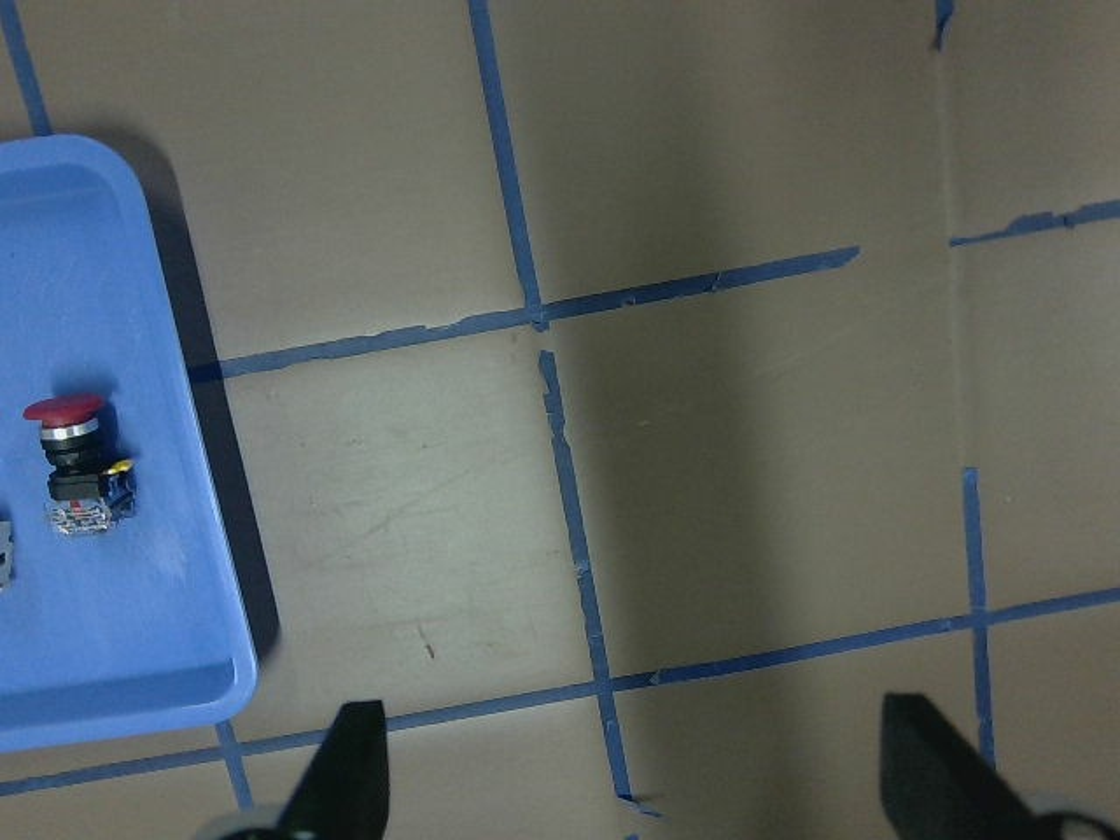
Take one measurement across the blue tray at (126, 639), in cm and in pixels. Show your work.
True size ≈ 32.4 cm
Opposite edges: (128, 168), (128, 734)
Size in pixels = 734 − 168 = 566 px
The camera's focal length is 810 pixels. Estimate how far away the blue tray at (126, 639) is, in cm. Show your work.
Depth = focal length × true size / size in pixels = 810 × 32.4 / 566 = 46.4 cm
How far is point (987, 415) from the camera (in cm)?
48.3
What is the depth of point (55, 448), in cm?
44.3
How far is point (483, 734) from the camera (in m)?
0.517
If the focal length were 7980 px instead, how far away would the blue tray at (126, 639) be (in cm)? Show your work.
Depth = focal length × true size / size in pixels = 7980 × 32.4 / 566 = 456.8 cm
